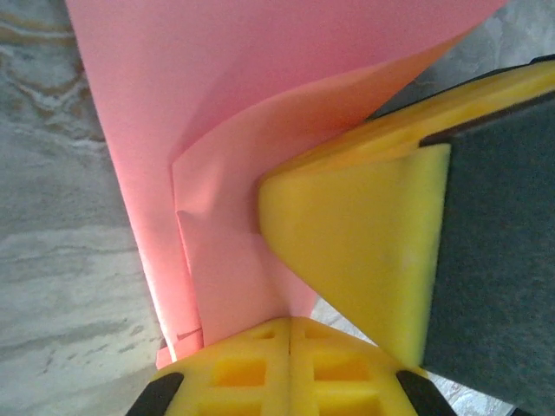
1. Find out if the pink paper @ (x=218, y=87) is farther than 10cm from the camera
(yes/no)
no
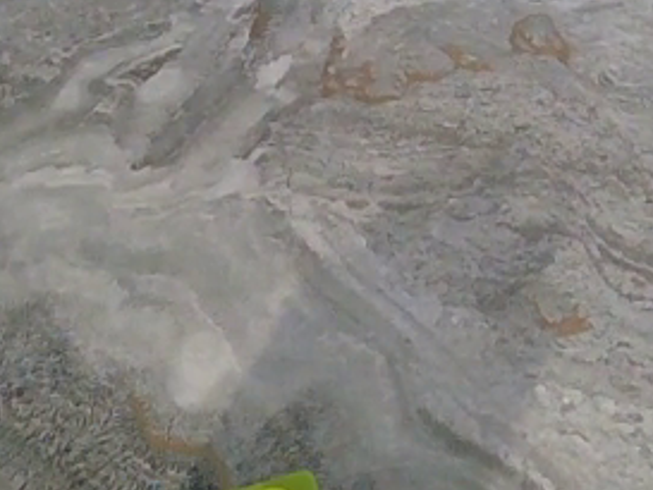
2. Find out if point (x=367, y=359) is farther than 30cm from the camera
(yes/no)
no
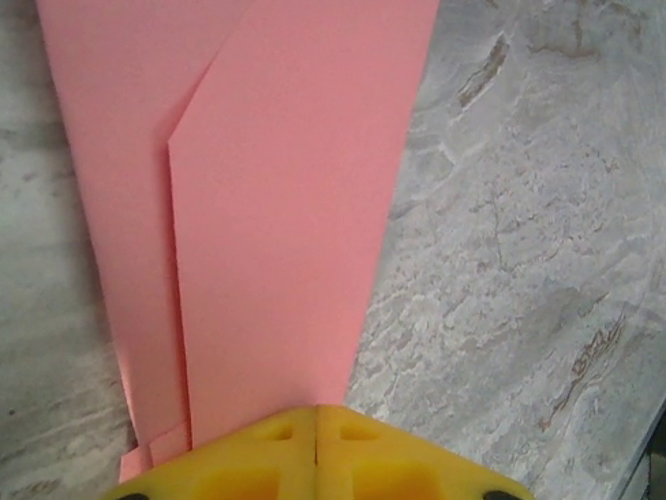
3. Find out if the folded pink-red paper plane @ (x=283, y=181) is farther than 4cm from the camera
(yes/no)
yes
